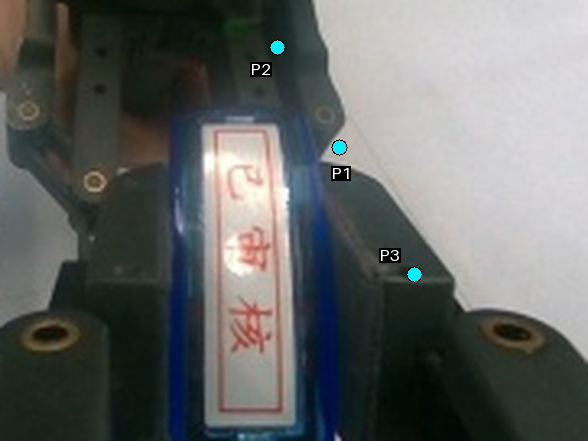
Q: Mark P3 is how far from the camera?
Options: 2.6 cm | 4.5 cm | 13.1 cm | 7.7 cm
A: 7.7 cm
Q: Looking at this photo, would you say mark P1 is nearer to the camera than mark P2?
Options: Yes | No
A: No
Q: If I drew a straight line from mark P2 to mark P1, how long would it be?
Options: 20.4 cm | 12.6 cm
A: 20.4 cm
